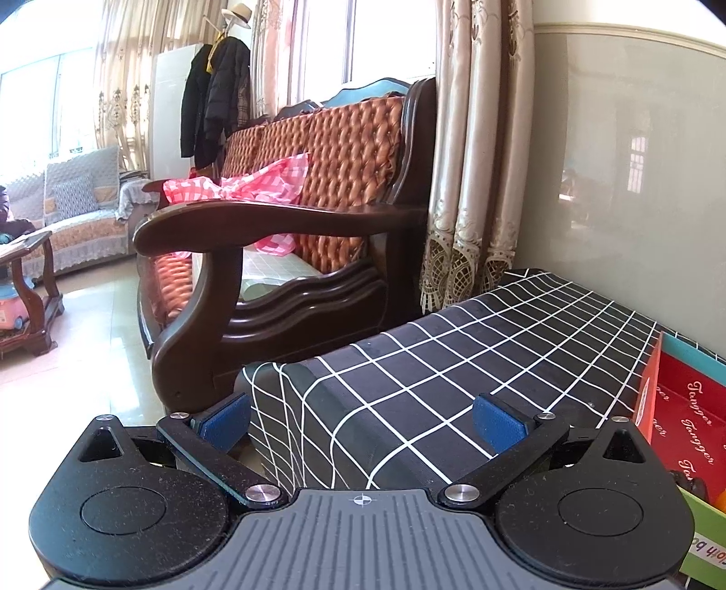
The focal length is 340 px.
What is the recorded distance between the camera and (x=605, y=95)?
1.357ft

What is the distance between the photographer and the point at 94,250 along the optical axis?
1.854 metres

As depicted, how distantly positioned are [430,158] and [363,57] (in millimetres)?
761

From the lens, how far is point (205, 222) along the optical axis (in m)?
0.455

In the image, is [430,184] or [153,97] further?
[153,97]

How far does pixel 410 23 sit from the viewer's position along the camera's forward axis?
0.820 metres

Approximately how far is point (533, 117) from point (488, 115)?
0.504ft

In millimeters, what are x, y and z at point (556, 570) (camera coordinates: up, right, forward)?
(-41, 31, 35)

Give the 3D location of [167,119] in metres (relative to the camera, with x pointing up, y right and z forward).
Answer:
(1.639, -1.644, 2.169)

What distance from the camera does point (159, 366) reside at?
0.518 metres

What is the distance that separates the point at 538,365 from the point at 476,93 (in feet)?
1.597

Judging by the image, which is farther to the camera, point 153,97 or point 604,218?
point 153,97

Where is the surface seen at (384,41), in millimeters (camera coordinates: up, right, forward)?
(991, 82, 940)

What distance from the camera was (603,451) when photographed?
67mm

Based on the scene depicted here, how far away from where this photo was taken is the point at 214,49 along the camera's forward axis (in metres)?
1.522

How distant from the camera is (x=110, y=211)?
198.2 centimetres

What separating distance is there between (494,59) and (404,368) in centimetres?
57.6

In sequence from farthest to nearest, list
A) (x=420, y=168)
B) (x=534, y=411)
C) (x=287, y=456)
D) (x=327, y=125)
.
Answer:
(x=327, y=125) → (x=420, y=168) → (x=287, y=456) → (x=534, y=411)

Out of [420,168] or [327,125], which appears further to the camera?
[327,125]

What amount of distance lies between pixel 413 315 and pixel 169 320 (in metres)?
0.535

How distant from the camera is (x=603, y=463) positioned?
0.061 m

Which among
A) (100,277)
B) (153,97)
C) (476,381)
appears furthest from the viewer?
(153,97)

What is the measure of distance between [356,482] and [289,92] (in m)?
1.827
